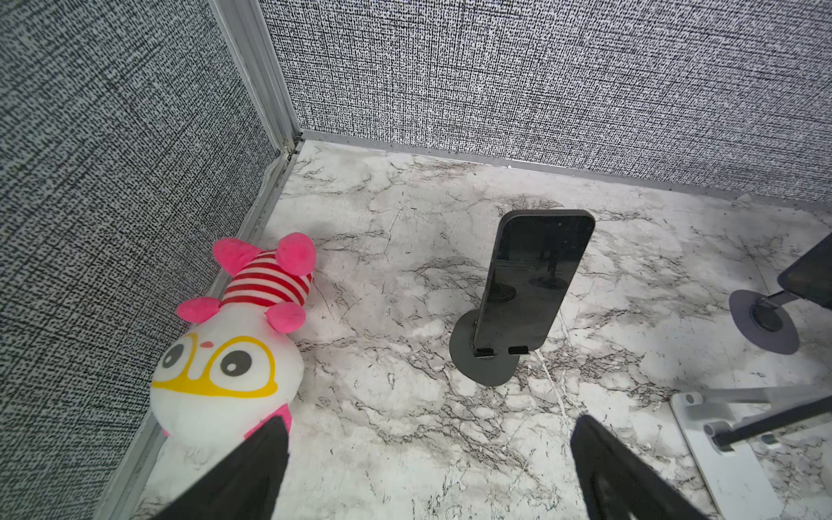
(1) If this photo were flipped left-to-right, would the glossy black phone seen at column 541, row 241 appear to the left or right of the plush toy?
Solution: left
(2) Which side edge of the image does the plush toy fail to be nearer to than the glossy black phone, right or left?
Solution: right
